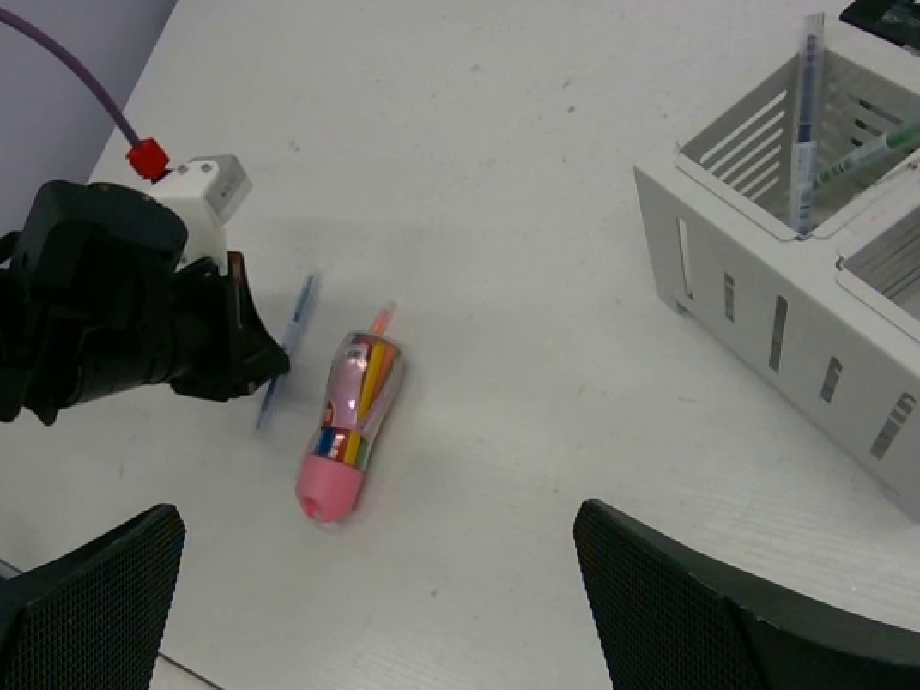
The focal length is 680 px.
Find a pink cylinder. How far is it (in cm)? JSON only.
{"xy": [351, 428], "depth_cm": 45.8}
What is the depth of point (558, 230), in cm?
48.1
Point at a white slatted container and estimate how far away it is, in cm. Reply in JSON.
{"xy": [783, 254], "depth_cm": 27.6}
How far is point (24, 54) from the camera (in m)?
0.750
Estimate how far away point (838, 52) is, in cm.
29.6
